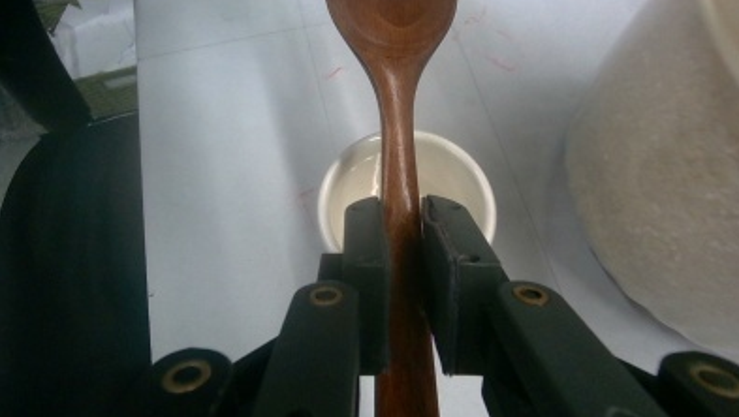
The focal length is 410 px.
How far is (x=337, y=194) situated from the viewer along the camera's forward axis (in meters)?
0.15

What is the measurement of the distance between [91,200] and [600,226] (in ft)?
1.06

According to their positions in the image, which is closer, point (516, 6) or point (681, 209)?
point (681, 209)

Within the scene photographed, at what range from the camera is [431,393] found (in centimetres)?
8.4

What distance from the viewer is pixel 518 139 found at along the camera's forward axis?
0.764 ft

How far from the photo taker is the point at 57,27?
864 millimetres

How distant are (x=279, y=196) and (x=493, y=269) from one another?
16.5 centimetres

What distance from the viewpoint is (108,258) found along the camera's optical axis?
28.0cm

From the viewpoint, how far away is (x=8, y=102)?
0.38m

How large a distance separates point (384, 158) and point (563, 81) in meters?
0.20

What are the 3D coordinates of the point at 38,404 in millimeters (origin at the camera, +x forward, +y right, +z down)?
(251, -206, 123)

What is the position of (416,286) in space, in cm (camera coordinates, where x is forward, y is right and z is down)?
(9.0, 1.0, 1.7)

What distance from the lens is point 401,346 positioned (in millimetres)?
85

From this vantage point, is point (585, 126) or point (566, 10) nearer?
point (585, 126)

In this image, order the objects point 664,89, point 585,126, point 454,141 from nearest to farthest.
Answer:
point 664,89 → point 585,126 → point 454,141

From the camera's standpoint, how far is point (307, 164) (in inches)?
8.94

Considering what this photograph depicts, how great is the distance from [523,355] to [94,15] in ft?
3.66
